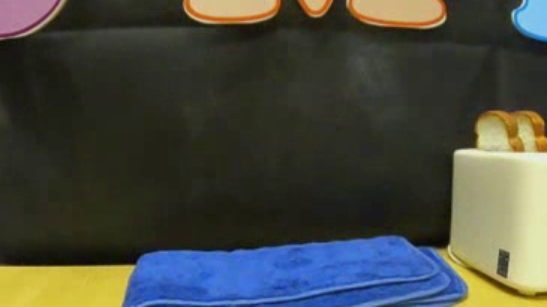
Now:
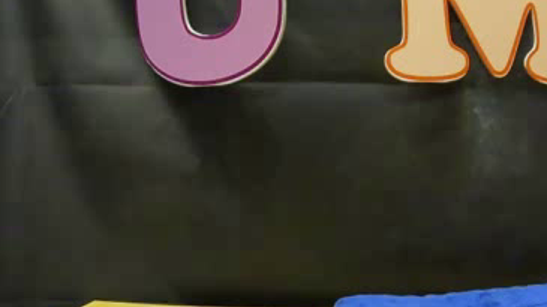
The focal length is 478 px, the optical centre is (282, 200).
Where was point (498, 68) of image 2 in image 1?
[314, 7]
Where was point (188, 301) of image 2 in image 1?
[7, 261]
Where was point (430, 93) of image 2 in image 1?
[240, 36]
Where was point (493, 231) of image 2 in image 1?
[309, 182]
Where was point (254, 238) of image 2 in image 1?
[57, 195]
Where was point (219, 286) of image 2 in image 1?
[29, 247]
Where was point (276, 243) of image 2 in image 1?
[79, 199]
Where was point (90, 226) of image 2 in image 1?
out of view
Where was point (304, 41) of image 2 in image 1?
out of view
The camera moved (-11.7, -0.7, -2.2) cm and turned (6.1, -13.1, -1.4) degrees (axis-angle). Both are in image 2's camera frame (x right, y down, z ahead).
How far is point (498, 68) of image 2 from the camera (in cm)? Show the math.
In image 1: (314, 7)
Lens distortion: too large to triangulate
Depth: about 59.0 cm
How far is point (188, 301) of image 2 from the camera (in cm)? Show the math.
In image 1: (7, 261)
Lens distortion: too large to triangulate
Depth: about 66.9 cm
